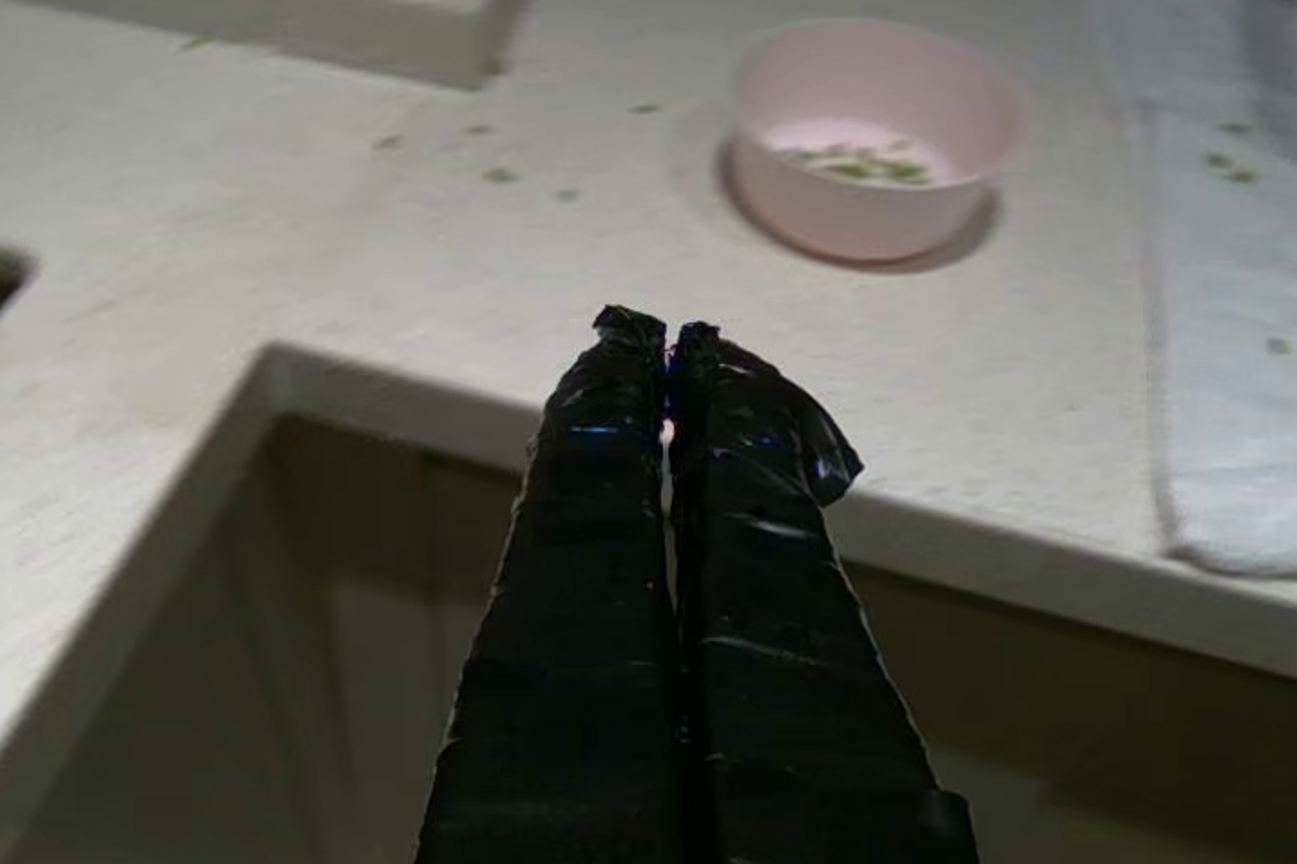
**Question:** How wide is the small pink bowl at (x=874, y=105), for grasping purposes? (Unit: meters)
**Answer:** Approximately 0.115 meters.

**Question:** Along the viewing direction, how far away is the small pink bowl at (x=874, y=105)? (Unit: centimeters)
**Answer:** I'd estimate 52.1 centimeters.

